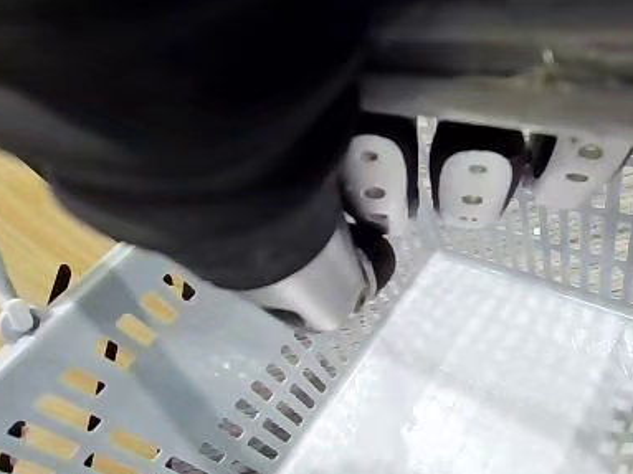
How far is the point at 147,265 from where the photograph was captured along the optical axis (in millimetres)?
220

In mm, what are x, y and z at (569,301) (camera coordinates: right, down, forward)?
(173, 44, 320)

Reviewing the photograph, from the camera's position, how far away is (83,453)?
0.225 m

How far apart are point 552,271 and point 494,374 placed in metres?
0.079

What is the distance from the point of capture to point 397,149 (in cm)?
8.5

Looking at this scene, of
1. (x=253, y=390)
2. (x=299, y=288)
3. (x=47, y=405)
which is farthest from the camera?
(x=253, y=390)

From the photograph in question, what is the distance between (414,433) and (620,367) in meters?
0.136

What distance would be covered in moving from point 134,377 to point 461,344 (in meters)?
0.204

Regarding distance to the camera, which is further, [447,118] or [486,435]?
[486,435]

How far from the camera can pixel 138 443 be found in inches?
9.60

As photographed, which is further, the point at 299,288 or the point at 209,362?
the point at 209,362

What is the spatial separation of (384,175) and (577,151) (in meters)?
0.035

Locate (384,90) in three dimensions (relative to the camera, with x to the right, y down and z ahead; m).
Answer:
(0.009, -0.020, 0.068)

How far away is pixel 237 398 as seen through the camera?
279 mm

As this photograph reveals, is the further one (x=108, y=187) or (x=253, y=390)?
(x=253, y=390)

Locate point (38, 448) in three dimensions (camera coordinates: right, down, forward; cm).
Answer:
(-10.7, 8.3, 21.1)

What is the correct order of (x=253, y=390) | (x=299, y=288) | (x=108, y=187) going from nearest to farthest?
(x=108, y=187) → (x=299, y=288) → (x=253, y=390)

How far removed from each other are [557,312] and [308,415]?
180mm

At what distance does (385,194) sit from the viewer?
96 mm

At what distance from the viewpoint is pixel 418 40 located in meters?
0.061

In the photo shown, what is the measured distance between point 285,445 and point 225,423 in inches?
2.35

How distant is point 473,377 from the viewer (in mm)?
315

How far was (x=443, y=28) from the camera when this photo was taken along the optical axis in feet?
0.196
